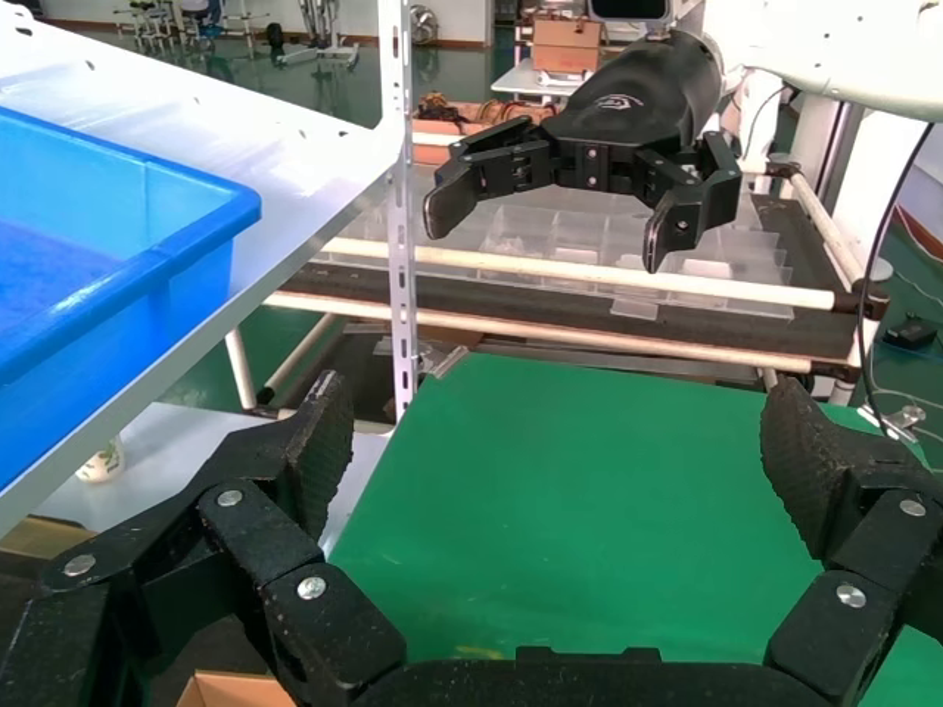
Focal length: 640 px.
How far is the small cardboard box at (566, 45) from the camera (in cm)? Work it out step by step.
Physical size ≈ 34.6 cm
Edge pixels: (533, 43), (599, 48)
Size in the image = √((599 - 533)² + (48 - 43)²) = 66 px
Depth = focal length × physical size / size in the image = 640 × 34.6 / 66 = 335.5 cm
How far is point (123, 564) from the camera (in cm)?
9.3
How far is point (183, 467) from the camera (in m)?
0.85
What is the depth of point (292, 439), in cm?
12.7
